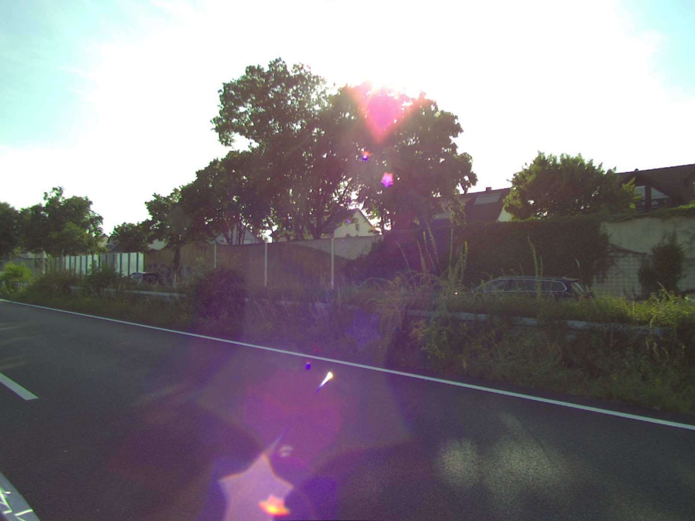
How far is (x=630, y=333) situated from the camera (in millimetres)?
5530

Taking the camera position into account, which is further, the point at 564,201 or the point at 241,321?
the point at 564,201

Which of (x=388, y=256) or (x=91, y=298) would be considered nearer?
(x=91, y=298)

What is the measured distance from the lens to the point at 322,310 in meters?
8.58

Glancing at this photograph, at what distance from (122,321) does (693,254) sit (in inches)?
719

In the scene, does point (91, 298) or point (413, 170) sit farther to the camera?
point (413, 170)

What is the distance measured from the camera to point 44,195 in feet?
243

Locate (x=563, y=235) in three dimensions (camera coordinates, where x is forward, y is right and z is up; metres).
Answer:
(17.30, 8.44, 0.94)

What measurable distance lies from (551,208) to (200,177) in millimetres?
27824

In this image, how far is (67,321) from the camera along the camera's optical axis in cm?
1217

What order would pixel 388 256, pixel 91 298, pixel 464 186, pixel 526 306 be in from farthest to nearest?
pixel 464 186, pixel 388 256, pixel 91 298, pixel 526 306

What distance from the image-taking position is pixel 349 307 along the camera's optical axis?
8345 millimetres

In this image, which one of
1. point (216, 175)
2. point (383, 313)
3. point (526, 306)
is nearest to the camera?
point (526, 306)

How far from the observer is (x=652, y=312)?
18.1 ft

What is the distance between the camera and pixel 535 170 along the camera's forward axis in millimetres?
20709

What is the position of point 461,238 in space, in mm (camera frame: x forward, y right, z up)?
(20015, 5176, 974)

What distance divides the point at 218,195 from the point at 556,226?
25.6 meters

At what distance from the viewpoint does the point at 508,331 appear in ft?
21.1

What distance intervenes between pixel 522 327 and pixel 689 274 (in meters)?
12.4

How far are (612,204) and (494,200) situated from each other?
23.5 metres

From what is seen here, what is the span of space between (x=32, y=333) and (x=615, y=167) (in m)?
24.1

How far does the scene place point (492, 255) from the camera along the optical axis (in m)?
19.1

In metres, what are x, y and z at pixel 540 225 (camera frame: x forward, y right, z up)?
(17.72, 7.73, 1.35)
